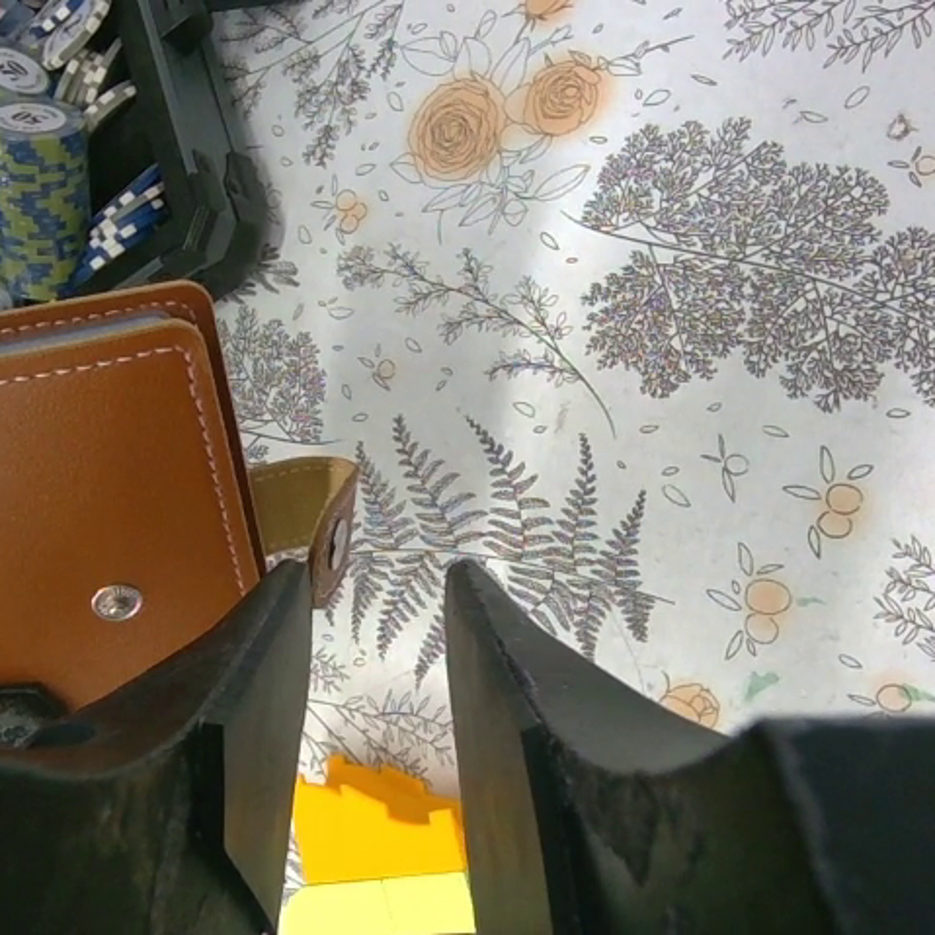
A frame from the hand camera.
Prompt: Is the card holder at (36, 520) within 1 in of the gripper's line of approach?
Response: No

